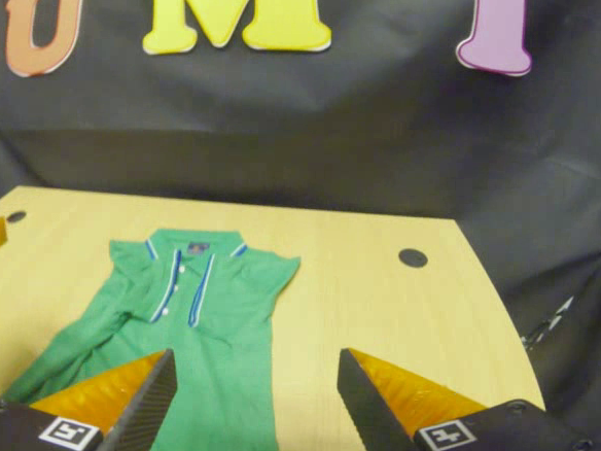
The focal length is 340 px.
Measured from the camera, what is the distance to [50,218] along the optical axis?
57.1 cm

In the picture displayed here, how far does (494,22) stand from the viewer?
38.7 cm

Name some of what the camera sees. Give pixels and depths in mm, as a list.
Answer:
- shirt (207, 410): 294 mm

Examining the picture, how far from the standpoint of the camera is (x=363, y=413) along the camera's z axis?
0.361 ft

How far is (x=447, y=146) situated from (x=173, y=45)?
21.77 inches

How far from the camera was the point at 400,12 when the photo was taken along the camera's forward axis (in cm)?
41.9

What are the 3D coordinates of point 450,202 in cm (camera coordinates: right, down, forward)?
(33.2, -5.4, 67.8)

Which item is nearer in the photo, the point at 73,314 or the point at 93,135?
the point at 73,314

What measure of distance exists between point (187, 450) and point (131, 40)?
720 mm

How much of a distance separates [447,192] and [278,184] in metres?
0.361

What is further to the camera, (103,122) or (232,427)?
(103,122)

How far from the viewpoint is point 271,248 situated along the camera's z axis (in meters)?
0.577

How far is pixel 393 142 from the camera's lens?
0.589m

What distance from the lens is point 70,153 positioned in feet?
2.014

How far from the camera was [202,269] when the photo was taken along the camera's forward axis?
1.632 ft

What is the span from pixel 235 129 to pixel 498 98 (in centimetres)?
50.4

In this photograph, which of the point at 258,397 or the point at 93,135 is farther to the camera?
the point at 93,135

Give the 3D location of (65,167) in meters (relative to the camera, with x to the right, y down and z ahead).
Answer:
(-0.561, -0.156, 0.638)
